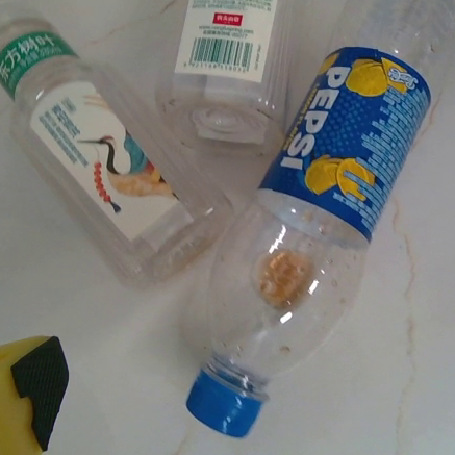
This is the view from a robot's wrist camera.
Query: Which side of the Pepsi bottle near column 344, row 163, right or left in the image, would need padding to protect it from a sideways knock against the green-labelled bottle near column 95, row 154?
Result: Left.
Query: Annotating this image, I draw a line starting at the green-labelled bottle near column 95, row 154 and ending at the gripper. Does it head right or left?
Result: Right.
Query: If the image were wrongly displayed as its mirror image, which way would one look from the Pepsi bottle near column 344, row 163 to find the blue cap near column 226, row 404, left or right?
Result: Right.
